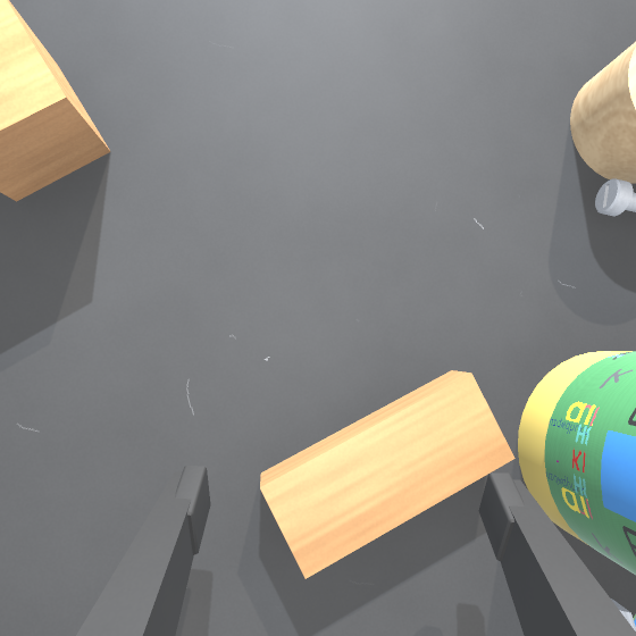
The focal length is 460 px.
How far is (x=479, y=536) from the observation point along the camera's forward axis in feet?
0.485

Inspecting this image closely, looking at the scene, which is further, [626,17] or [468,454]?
[626,17]

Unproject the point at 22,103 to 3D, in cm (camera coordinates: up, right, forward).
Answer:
(5.1, -7.1, 11.1)

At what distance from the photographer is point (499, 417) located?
0.151 meters

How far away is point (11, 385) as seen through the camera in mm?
137

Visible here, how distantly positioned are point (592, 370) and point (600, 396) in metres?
0.015

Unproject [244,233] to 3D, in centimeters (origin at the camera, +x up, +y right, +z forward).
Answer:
(2.7, -2.3, 14.6)

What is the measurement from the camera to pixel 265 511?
0.465ft

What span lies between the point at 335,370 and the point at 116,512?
0.254 feet

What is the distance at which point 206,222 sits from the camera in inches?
5.72

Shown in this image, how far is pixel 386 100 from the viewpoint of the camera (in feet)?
0.505

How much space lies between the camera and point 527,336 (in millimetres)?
154

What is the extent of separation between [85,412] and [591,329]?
16.4 cm

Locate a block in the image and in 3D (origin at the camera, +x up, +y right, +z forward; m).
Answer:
(384, 469), at (-0.043, 0.019, 0.131)

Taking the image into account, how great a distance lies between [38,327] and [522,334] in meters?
0.152

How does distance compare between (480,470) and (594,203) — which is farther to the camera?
(594,203)

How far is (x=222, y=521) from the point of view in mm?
140
